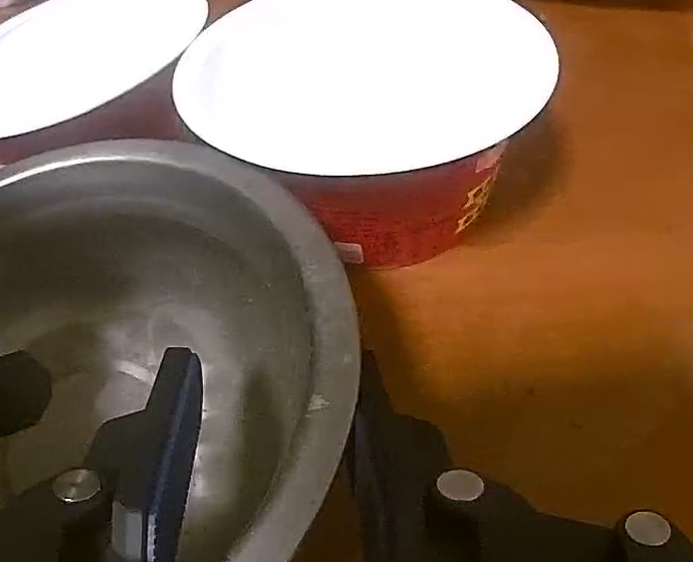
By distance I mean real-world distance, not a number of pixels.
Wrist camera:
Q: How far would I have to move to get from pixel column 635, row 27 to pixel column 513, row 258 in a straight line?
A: 16.8 centimeters.
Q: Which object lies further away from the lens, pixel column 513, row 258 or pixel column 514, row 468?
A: Pixel column 513, row 258.
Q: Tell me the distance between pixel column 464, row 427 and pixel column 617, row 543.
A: 7.5 centimeters.
